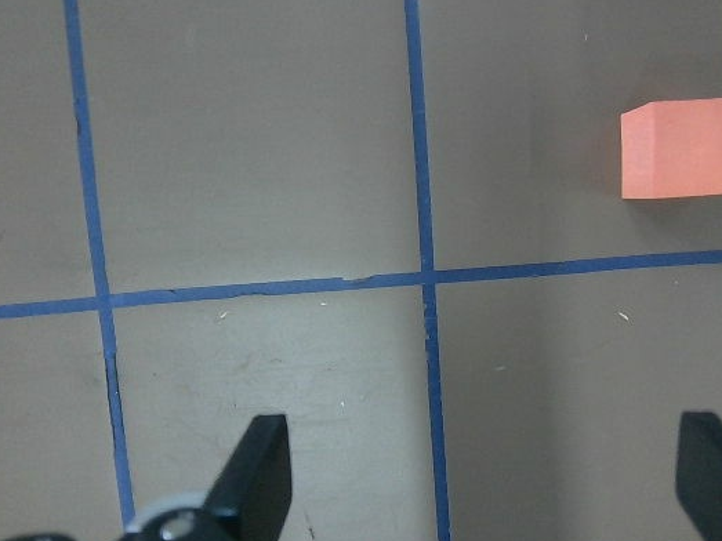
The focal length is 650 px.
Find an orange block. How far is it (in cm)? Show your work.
Pixel: (678, 144)
Edge pixels: (678, 100), (680, 197)
Span in pixels = sqrt((680 - 678)**2 + (197 - 100)**2) = 97 px
Physical span ~ 6.3 cm
Distance = focal length * physical span / span in pixels = 650 * 6.3 / 97 = 42.2 cm
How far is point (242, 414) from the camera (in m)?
0.489
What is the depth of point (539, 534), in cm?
51.1
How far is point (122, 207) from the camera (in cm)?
46.8
